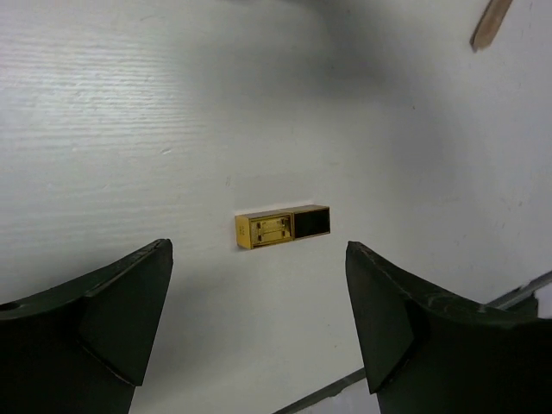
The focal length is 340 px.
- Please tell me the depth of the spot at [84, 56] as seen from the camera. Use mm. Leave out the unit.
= 195
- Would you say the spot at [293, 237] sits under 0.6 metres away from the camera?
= yep
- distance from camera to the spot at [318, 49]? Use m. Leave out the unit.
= 0.281
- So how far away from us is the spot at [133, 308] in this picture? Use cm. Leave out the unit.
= 10.7
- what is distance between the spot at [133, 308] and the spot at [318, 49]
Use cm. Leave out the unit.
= 25.5
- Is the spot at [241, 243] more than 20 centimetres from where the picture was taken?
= yep
